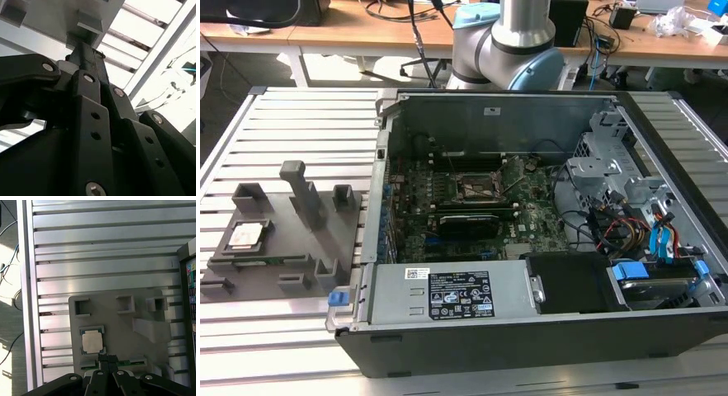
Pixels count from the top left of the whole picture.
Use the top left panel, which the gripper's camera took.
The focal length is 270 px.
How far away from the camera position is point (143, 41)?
1.260ft

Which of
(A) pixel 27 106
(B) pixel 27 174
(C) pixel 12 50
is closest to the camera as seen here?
(B) pixel 27 174

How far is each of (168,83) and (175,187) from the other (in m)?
1.39

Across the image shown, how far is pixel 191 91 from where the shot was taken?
146.6 centimetres

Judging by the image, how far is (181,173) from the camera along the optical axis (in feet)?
0.35

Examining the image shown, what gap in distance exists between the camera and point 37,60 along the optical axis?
11.0 centimetres

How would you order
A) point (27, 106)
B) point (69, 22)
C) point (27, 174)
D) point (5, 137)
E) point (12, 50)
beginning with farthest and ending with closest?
point (5, 137) > point (12, 50) > point (69, 22) > point (27, 106) > point (27, 174)

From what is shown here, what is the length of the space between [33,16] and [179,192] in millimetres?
315

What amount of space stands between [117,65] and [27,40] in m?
0.14

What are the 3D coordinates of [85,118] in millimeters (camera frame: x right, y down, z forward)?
(-4, 6, 89)

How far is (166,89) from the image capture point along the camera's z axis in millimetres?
1449

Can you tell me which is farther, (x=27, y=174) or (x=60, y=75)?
(x=60, y=75)

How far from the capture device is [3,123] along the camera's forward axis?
102 millimetres

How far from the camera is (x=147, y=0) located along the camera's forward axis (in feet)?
1.15

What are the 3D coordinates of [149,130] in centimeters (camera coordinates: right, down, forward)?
(1.8, 1.2, 10.3)

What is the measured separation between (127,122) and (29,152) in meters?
0.04

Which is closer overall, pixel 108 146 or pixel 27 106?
pixel 108 146

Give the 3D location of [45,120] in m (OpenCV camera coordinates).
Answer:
(-0.022, 0.009, 0.112)

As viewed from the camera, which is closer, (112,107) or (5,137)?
(112,107)

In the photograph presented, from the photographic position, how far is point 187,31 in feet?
1.24

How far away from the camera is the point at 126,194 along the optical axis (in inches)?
3.15

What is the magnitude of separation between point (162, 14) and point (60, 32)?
0.450 ft
